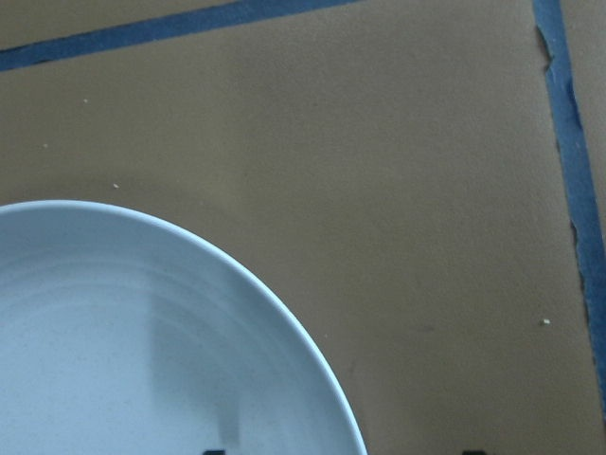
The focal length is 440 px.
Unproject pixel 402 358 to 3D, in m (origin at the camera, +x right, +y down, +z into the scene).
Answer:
(0.038, 0.051, 0.169)

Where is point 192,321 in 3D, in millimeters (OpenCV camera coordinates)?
(-44, 38, 173)

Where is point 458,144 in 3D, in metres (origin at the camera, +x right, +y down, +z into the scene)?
(0.060, -0.032, 0.171)

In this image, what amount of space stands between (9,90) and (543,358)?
0.820ft

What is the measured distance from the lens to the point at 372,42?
0.178 meters

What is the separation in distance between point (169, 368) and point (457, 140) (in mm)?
146

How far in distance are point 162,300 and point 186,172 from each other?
0.053 meters

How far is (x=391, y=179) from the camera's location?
17.4 cm

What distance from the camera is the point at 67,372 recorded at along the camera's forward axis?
0.181 metres

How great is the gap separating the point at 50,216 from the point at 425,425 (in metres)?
0.161

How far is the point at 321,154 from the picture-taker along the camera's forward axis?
178mm

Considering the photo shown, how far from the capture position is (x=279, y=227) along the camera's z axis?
0.584ft

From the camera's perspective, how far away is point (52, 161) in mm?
192

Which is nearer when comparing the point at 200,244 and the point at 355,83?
the point at 200,244

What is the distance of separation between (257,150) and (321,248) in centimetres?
4.9

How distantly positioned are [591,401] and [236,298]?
136 millimetres

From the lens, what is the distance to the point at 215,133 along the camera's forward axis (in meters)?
0.183

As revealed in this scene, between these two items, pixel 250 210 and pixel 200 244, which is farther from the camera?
pixel 250 210

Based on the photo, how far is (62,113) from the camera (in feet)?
0.630

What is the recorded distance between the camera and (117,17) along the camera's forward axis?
19.2cm
